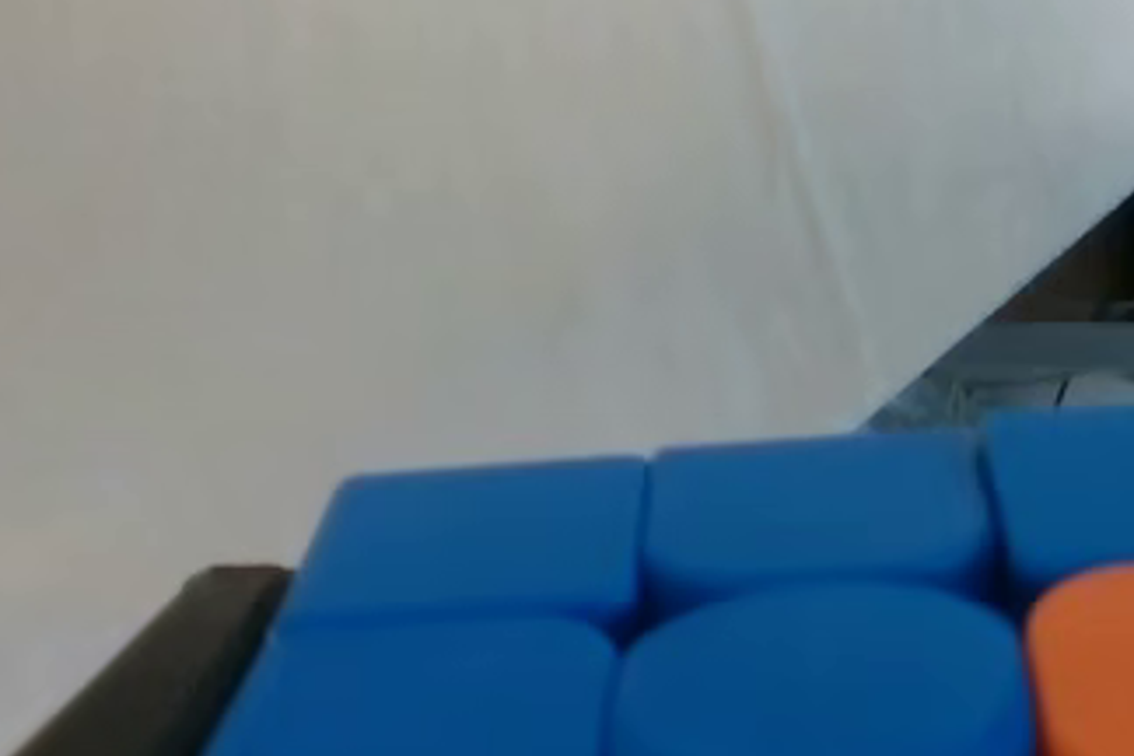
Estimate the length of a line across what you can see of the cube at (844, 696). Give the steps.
Physical size ≈ 1.7 cm
Edge pixels: (612, 712), (1025, 685)
Size in the image = √((1025 - 612)² + (712 - 685)²) = 414 px
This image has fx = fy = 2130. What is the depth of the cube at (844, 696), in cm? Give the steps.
Depth = focal length × physical size / size in the image = 2130 × 1.7 / 414 = 8.7 cm
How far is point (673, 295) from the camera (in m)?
0.430
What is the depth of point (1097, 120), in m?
0.524
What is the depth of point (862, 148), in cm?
46.9
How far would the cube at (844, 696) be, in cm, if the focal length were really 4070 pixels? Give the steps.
Depth = focal length × physical size / size in the image = 4070 × 1.7 / 414 = 16.7 cm
